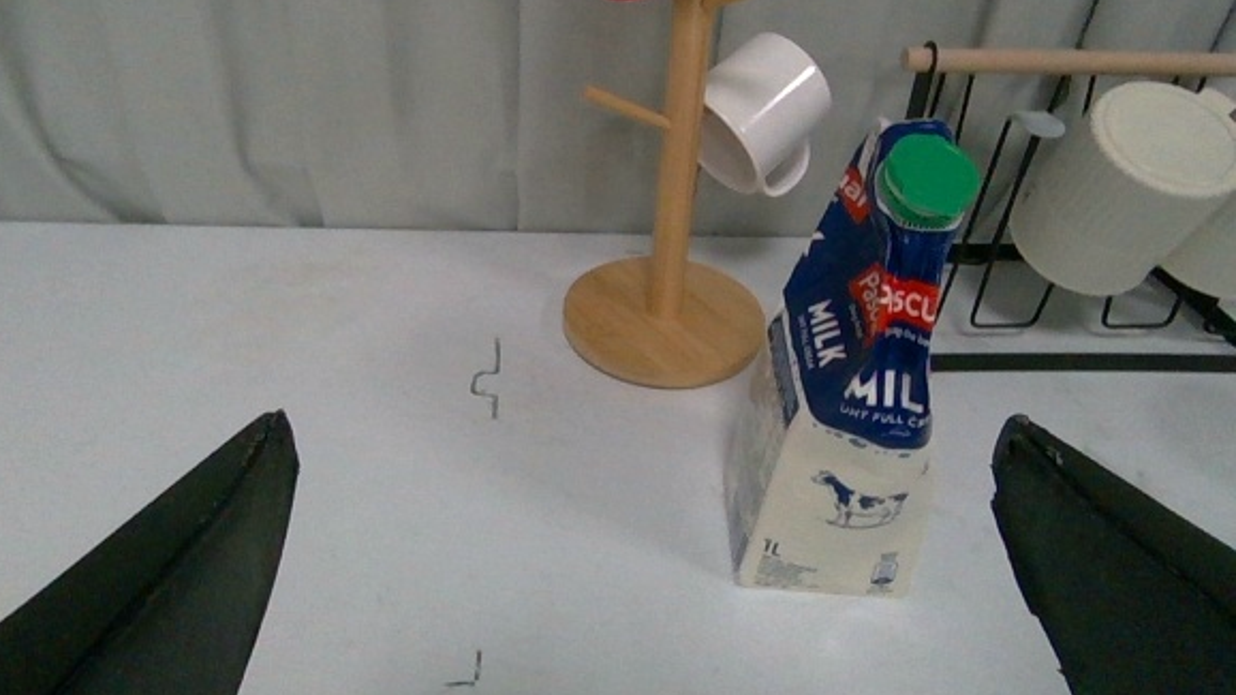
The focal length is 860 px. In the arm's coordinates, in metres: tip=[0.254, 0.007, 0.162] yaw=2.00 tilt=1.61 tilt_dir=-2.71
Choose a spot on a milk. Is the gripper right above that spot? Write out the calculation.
Milk: at (858, 381)
Spot straight below the gripper: below the picture
Offset right in the picture ≈ 0.105 m
Offset up in the picture ≈ 0.164 m
Picture right, in the arm's axes = (cos(yaw), sin(yaw)) = (cos(2.00), sin(2.00)) = (-0.416, 0.909)
Picture up, in the arm's axes = (-sin(yaw), cos(yaw)) = (-0.909, -0.416)
Move = offset right * picture right + offset up * picture up = 0.105 * (-0.416, 0.909) + 0.164 * (-0.909, -0.416) = (-0.193, 0.027) m
Goal = tip + move = (0.254, 0.007) + (-0.193, 0.027) = (0.061, 0.034) m
Length of the move = sqrt((-0.193)^2 + 0.027^2) = 0.195 m
Lined up (within 0.02 m)? 0.195 >= 0.02, so no
